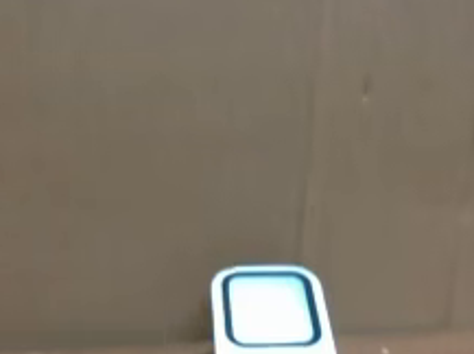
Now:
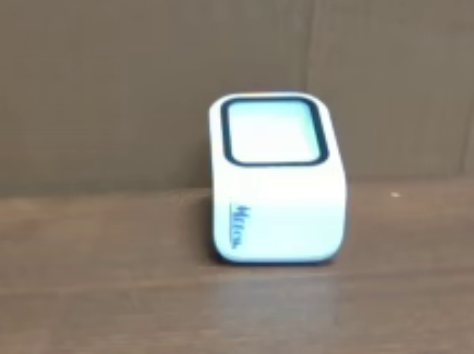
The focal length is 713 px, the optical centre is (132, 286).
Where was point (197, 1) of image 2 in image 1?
[199, 181]
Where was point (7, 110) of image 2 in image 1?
[24, 272]
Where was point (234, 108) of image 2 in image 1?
[235, 282]
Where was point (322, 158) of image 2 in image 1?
[315, 338]
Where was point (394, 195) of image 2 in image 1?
[384, 352]
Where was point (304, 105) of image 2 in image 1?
[299, 281]
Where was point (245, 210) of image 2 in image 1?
out of view
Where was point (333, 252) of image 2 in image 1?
out of view
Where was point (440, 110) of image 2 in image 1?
[425, 271]
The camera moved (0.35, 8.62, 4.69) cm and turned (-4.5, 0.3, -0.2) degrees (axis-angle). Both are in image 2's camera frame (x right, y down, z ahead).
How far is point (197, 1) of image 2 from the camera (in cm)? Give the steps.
In image 1: (199, 181)
Lens distortion: small
Corrected for the turn = (199, 181) rotated by (4.5, -0.3, 0.2) degrees = (197, 123)
Parallax in y = 123 − 1 = 122 px
Pixels from centre = 123 − 286 = -163 px
Depth = (focal length × move down − pixels from centre × move ahead) / parallax = (713 × 8.62 − (-163) × 4.69) / 122 = (6146.06 − (-764.47)) / 122 = 6910.53 / 122 = 56.6 cm
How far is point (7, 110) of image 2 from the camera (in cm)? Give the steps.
In image 1: (24, 272)
Lens distortion: small
Corrected for the turn = (24, 272) rotated by (4.5, -0.3, 0.2) degrees = (20, 215)
Parallax in y = 215 − 110 = 105 px
Pixels from centre = 215 − 286 = -71 px
Depth = (focal length × move down − pixels from centre × move ahead) / parallax = (713 × 8.62 − (-71) × 4.69) / 105 = (6146.06 − (-332.99)) / 105 = 6479.05 / 105 = 61.7 cm
